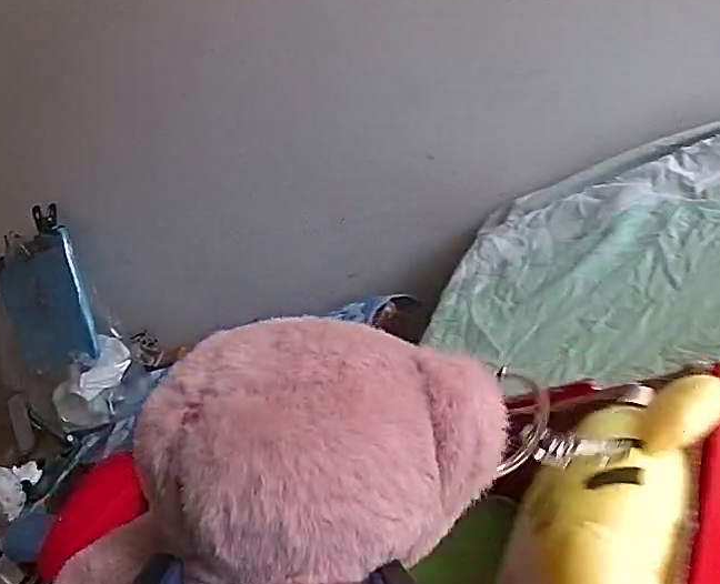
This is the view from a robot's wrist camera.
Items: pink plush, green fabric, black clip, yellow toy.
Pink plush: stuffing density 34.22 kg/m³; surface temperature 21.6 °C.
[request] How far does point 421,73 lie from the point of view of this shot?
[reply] roughly 76.4 centimeters
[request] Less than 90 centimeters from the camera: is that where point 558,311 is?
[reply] yes
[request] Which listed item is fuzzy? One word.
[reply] Plush
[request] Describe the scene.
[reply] Several soft, colorful items are piled in front of a plain grayish wall, with a fuzzy pink plush in the foreground. A yellow toy-like object and a wrinkled pale green fabric item are on the right. The left side is cluttered with crumpled white material and a blue object with a black clip on top.
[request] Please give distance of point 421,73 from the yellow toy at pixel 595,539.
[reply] roughly 61.7 centimeters
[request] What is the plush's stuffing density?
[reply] The plush's stuffing density is 34.22 kg/m³.
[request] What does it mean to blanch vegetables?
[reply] Boil briefly, then cool in ice water.
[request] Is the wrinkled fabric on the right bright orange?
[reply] No, it's pale green.
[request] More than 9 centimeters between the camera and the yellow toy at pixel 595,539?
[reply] yes
